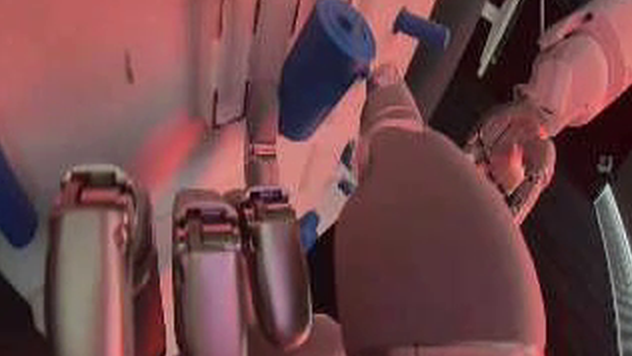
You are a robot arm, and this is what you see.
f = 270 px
- What gripper opening do I need for the blue cylinder? Give it in centimetres. A rough figure will do.
= 3
- How far does the blue cylinder lie from the point of view of this shot? Give it in centimetres. A rough figure will do.
= 11
